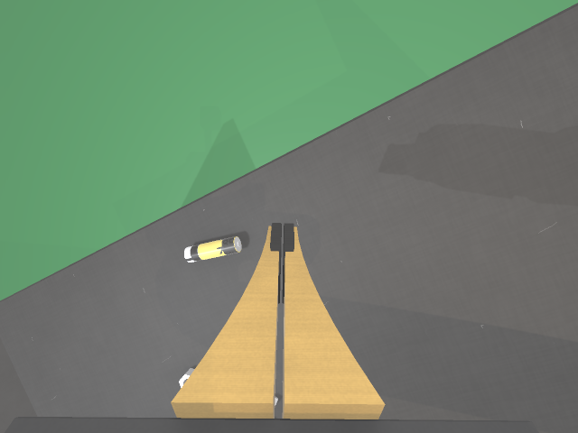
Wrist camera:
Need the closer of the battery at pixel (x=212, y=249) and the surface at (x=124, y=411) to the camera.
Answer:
the battery at pixel (x=212, y=249)
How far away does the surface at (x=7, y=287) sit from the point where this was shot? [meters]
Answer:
1.296 meters
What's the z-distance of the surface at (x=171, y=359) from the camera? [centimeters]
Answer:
29.1 centimeters
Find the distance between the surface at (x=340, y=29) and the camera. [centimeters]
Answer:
84.5 centimeters
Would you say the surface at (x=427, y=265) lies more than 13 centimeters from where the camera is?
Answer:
yes
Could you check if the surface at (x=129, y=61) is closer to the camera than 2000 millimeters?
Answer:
yes
